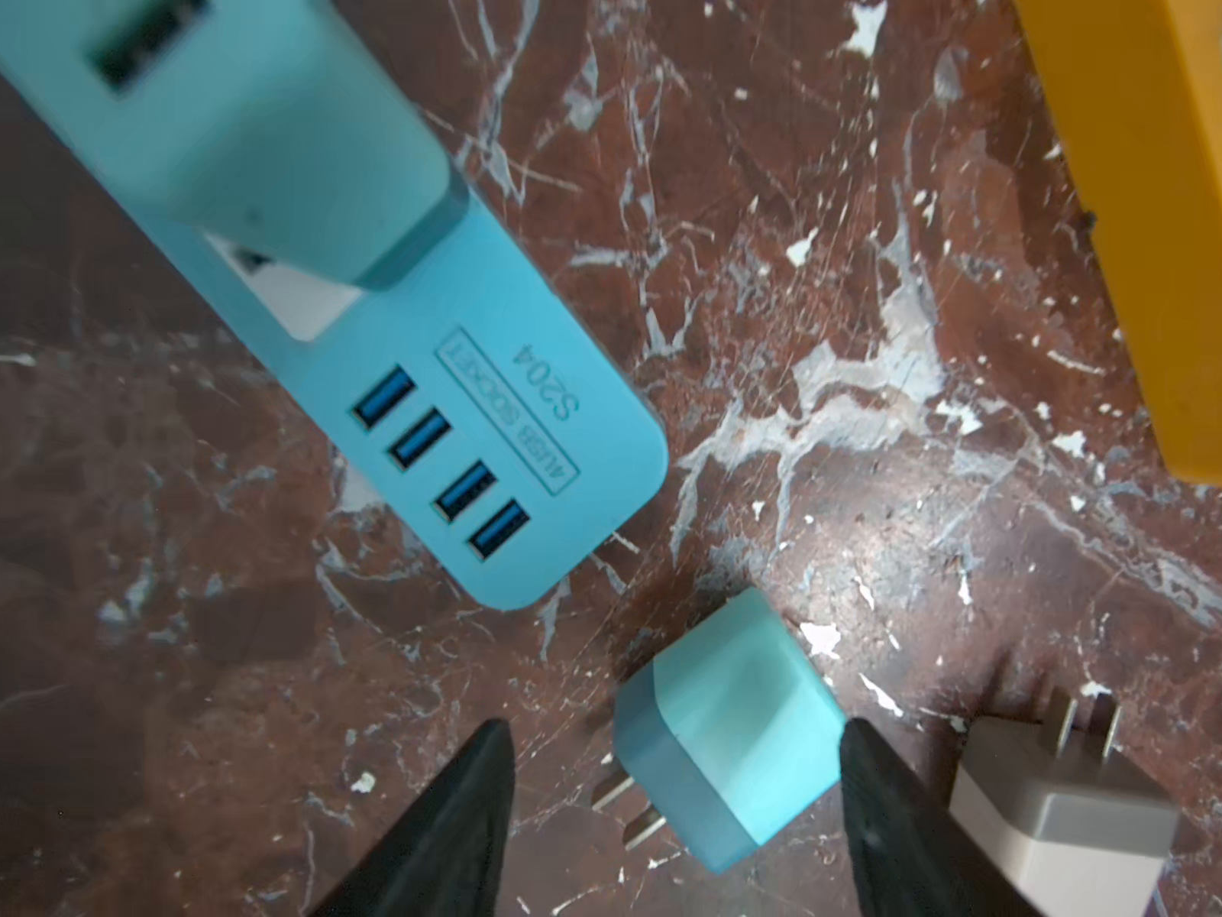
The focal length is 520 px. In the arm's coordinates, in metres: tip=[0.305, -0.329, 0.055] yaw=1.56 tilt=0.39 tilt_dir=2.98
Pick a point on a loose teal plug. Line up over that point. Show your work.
Loose teal plug: pixel (729, 730)
Going straight down, the gripper lands at: (672, 681)
Offset right in the picture ≈ 0.013 m
Offset up in the picture ≈ -0.010 m
Picture right, in the arm's axes = (cos(yaw), sin(yaw)) = (cos(1.56), sin(1.56)) = (0.011, 1.000)
Picture up, in the arm's axes = (-sin(yaw), cos(yaw)) = (-1.000, 0.011)
Move = offset right × picture right + offset up × picture up = 0.013 × (0.011, 1.000) + (-0.010) × (-1.000, 0.011) = (0.010, 0.013) m
Goal = tip + move = (0.305, -0.329) + (0.010, 0.013) = (0.315, -0.316) m
Length of the move = √(0.010² + 0.013²) = 0.016 m
Lined up already (within 0.02 m)? 0.016 < 0.02, so yes
